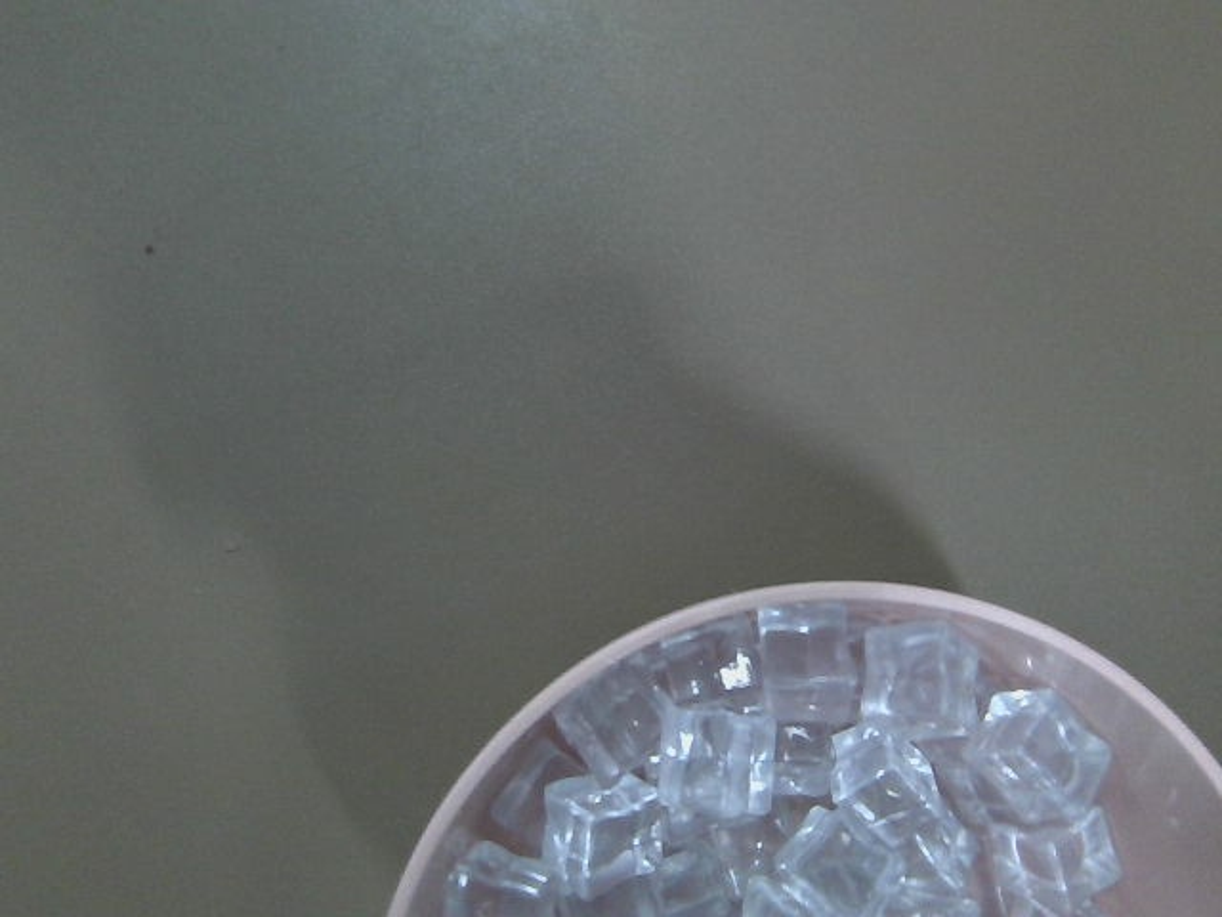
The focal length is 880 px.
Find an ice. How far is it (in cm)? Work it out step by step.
Location: (604, 831)
Edges: (545, 836), (661, 836)
Span in the image = 661 - 545 = 116 px
True span ≈ 2.9 cm
Distance = focal length × true span / span in the image = 880 × 2.9 / 116 = 22.0 cm
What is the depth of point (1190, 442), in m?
0.28
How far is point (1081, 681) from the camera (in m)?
0.19
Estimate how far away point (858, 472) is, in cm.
28.0
